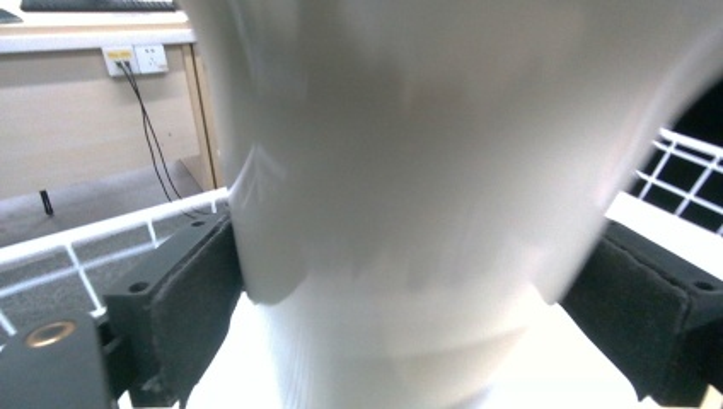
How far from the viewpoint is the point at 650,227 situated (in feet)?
0.880

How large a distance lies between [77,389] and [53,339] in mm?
14

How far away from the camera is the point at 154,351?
0.065 meters

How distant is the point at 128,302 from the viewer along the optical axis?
0.062m

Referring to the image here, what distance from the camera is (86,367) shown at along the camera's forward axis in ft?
0.176

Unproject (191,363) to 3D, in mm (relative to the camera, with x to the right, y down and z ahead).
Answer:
(-34, 32, 74)

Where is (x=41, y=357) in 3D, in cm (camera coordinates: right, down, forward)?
(-4.8, 2.3, 5.6)

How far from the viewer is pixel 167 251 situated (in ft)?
0.243

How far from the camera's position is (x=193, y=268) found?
72 millimetres

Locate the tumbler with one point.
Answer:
(410, 169)

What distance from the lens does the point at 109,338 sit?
0.215ft

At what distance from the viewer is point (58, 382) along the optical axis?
0.051 m
